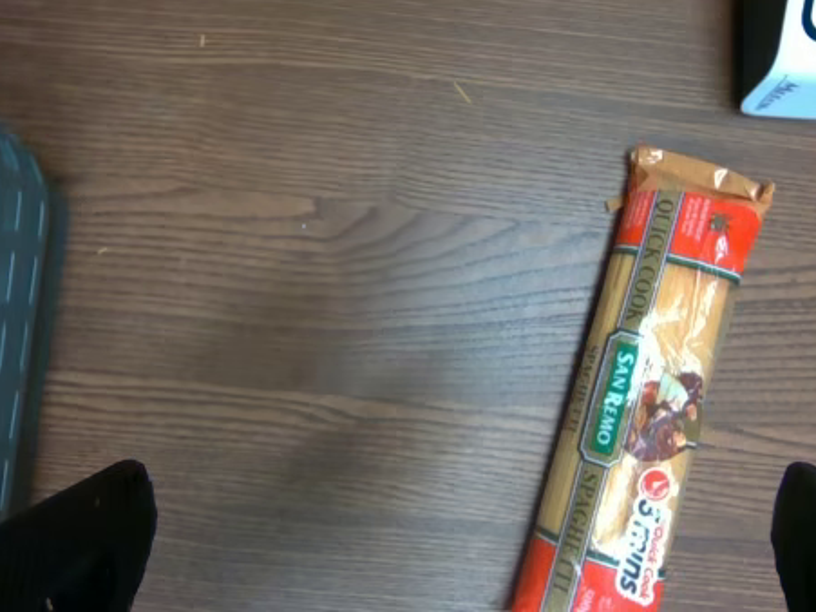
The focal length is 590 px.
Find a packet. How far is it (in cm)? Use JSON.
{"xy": [697, 205], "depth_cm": 35.9}
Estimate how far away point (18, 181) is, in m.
0.315
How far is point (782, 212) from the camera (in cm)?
40.5
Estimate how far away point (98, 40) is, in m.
0.382
